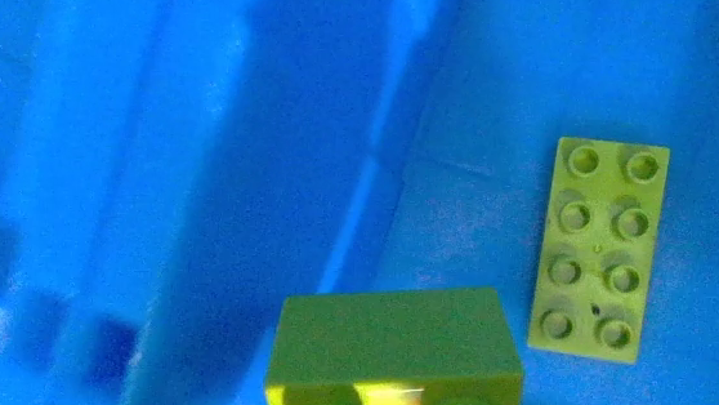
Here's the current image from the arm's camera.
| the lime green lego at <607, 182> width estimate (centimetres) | 3 |
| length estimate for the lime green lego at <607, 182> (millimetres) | 63 |
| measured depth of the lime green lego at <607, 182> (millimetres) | 147 |
